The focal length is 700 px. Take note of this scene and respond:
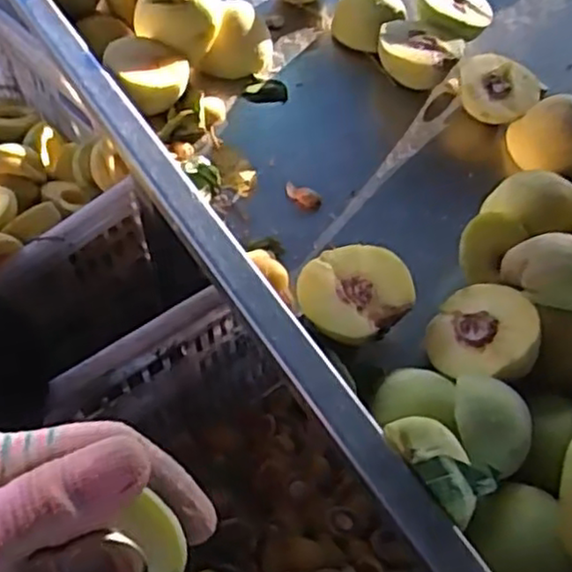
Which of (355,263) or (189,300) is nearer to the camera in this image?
(355,263)

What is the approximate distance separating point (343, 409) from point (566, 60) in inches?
15.56

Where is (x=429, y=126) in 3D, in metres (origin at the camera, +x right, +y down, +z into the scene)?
(0.108, -0.120, 0.529)

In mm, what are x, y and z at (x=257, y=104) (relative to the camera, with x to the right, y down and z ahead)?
(-22, -140, 538)

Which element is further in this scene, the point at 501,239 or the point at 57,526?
the point at 501,239

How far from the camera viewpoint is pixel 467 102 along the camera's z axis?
51.7cm

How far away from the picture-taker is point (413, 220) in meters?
0.480

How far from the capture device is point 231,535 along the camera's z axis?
616 millimetres

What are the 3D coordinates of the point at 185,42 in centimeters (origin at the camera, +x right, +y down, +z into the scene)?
(-7.4, -17.8, 50.8)

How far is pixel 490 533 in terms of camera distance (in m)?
0.327

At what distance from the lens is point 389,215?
0.480 metres

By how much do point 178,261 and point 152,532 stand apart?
0.640 meters

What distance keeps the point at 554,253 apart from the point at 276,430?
0.405 metres

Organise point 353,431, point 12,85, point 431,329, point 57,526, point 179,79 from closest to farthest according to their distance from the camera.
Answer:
point 57,526 < point 353,431 < point 431,329 < point 179,79 < point 12,85

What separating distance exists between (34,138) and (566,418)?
59.6 cm

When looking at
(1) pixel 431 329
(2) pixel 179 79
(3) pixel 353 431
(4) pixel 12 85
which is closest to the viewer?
(3) pixel 353 431

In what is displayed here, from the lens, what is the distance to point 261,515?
65.7cm

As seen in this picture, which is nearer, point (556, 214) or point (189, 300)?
point (556, 214)

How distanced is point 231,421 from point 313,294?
0.337m

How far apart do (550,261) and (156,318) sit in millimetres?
308

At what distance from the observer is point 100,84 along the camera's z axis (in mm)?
461

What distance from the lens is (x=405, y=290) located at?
402 millimetres

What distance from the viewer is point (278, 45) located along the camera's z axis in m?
0.573
